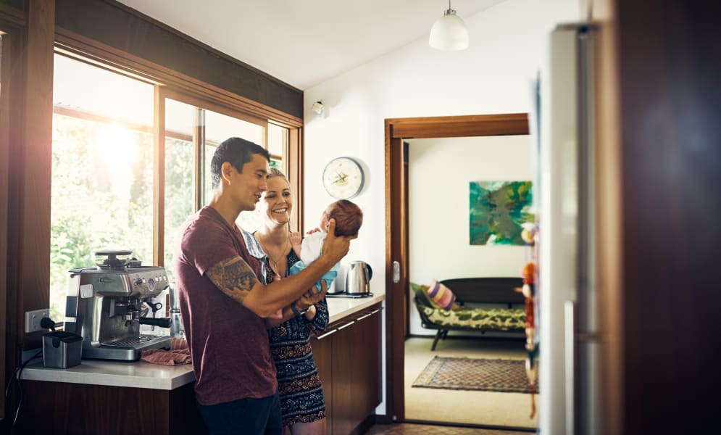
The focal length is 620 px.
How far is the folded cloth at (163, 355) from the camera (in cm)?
210.7
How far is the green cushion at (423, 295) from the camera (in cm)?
704.3
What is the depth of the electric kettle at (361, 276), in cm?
414.8
